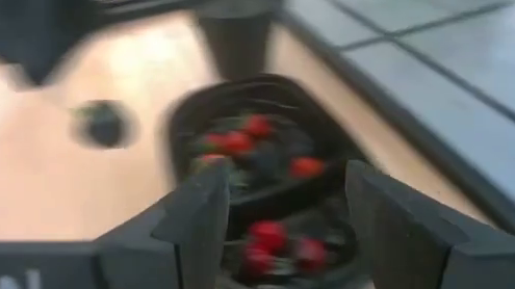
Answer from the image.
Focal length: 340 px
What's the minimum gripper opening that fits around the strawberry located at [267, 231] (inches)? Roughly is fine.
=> 1 in
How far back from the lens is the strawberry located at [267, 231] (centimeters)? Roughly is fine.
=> I'd estimate 26 cm.
